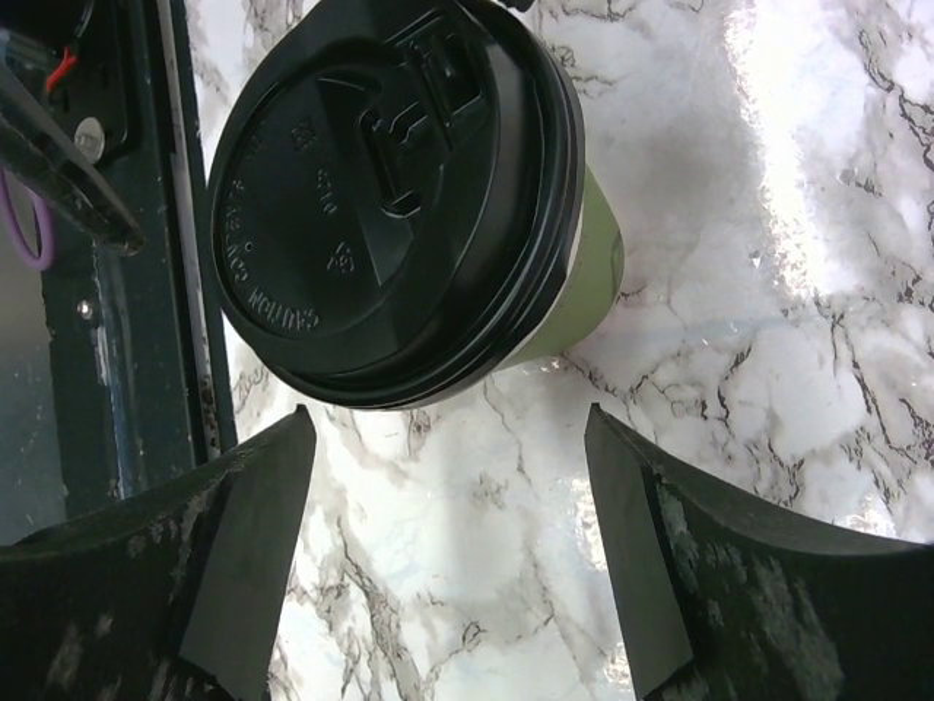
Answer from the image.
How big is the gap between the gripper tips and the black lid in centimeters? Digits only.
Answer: 7.0
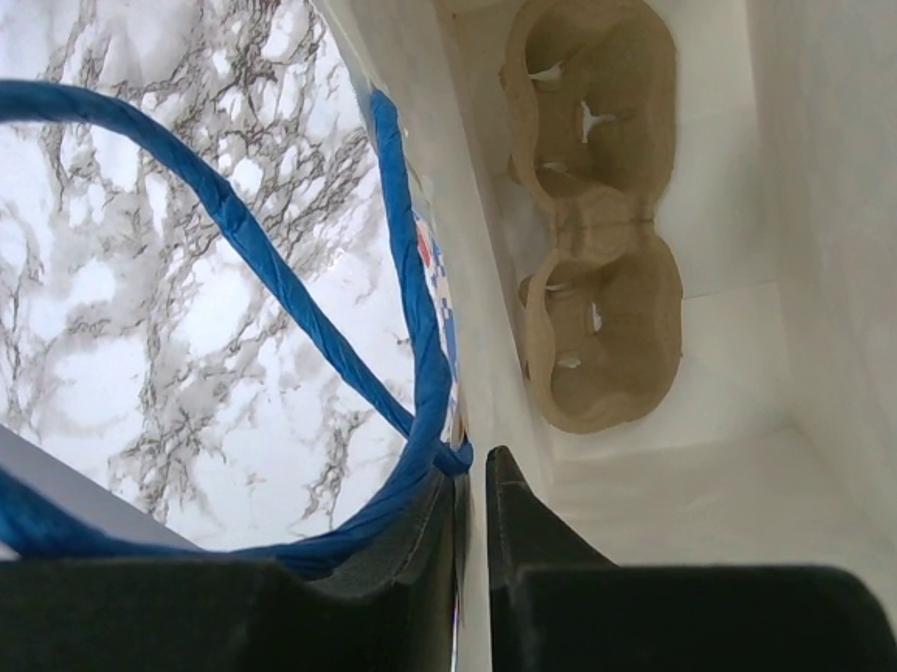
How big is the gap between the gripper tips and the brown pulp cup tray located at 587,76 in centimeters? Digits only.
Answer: 25.1
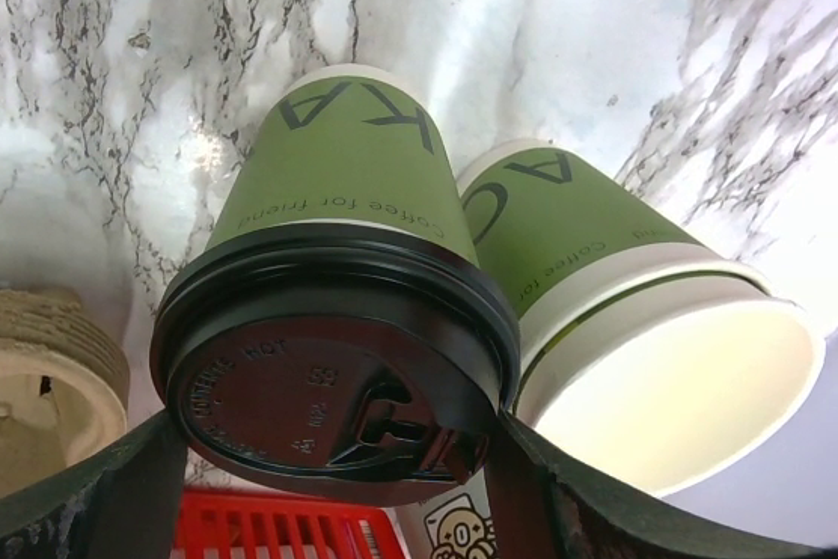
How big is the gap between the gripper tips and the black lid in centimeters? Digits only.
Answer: 3.8
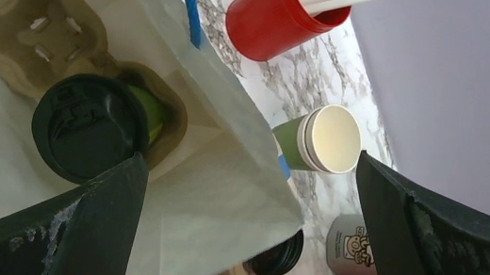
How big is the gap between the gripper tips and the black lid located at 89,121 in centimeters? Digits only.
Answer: 18.7
